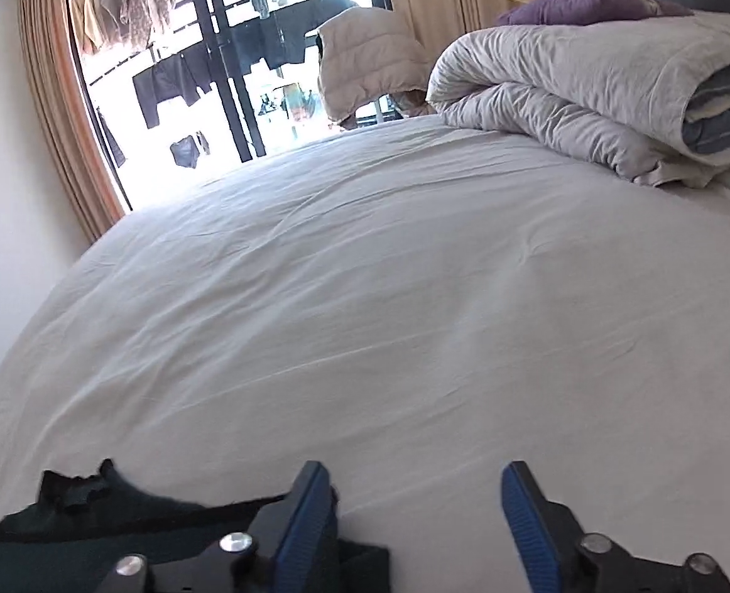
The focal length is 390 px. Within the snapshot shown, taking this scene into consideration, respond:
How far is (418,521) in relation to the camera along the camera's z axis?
0.177 meters

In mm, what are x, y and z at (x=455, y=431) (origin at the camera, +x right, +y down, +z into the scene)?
(54, 81, 219)

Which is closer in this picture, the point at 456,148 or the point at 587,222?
the point at 587,222

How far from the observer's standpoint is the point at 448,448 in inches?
8.29

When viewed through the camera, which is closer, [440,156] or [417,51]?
[440,156]

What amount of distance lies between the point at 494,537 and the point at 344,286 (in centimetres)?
27.1

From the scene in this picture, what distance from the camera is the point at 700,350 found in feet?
0.708

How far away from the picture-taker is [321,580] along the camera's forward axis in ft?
0.465

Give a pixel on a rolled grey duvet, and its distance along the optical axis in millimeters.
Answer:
(620, 90), 465 millimeters

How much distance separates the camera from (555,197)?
1.569 ft

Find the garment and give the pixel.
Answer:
(36, 573)

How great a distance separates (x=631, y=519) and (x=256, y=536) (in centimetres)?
18.8

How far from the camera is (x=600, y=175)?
1.770 feet

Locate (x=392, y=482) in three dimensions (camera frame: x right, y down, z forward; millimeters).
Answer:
(14, 105, 201)

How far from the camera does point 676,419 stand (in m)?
0.178

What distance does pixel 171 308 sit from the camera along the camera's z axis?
17.66 inches

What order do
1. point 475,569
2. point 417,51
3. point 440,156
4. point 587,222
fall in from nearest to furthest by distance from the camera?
point 475,569 < point 587,222 < point 440,156 < point 417,51

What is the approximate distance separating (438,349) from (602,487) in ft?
0.502

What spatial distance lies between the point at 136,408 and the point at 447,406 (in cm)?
28.1
